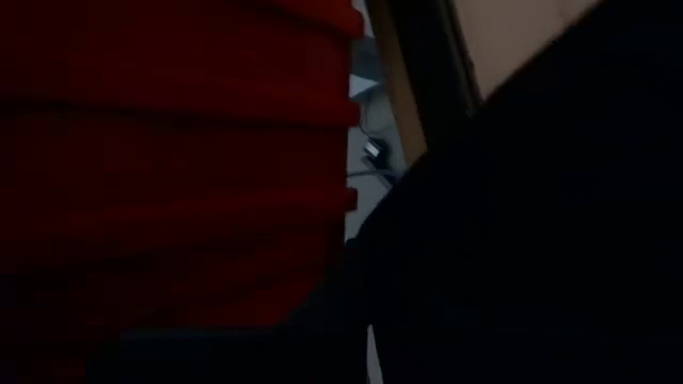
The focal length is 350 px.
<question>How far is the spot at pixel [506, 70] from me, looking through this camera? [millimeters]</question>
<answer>135 mm</answer>
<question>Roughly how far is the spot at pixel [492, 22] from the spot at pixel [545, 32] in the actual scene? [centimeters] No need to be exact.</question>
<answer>2 cm</answer>
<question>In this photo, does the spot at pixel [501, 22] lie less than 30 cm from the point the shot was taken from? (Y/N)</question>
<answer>Y</answer>
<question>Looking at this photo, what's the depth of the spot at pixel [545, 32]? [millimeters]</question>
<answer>125 mm</answer>
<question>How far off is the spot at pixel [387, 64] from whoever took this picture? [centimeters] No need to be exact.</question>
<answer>16 cm</answer>
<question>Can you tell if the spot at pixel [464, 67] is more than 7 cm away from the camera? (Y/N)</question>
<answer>Y</answer>
